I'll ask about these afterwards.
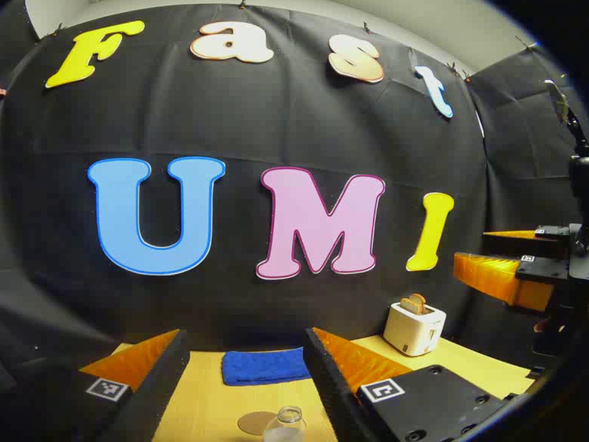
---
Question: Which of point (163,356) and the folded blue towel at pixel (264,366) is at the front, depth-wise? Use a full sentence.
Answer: Of point (163,356) and the folded blue towel at pixel (264,366), nearest the camera position is point (163,356).

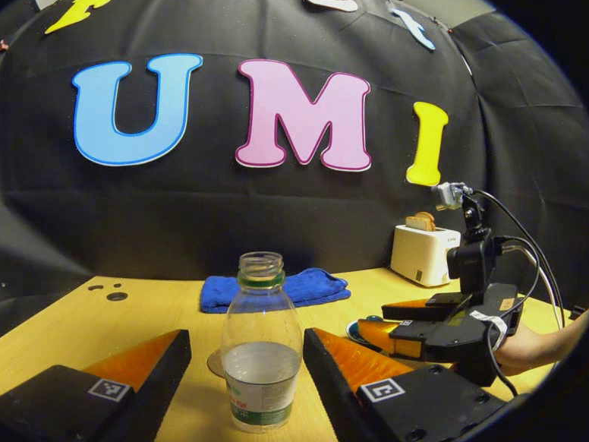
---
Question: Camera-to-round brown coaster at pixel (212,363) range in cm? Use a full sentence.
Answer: The image puts the round brown coaster at pixel (212,363) at a depth of 29.0 cm.

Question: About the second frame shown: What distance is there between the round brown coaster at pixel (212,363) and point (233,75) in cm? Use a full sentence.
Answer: The distance from the round brown coaster at pixel (212,363) to point (233,75) is 64.7 cm.

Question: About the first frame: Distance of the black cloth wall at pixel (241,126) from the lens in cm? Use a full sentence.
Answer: The black cloth wall at pixel (241,126) appears at a camera distance of 54.7 cm.

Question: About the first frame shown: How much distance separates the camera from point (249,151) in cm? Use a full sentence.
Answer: Measured from the camera, point (249,151) is 55.7 cm away.

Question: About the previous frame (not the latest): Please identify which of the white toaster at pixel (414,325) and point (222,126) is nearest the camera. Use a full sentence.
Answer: In the comparison between the white toaster at pixel (414,325) and point (222,126), the closer to the camera is point (222,126).

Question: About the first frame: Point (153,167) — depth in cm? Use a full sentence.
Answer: Looking through the camera, point (153,167) is about 48.6 cm away.

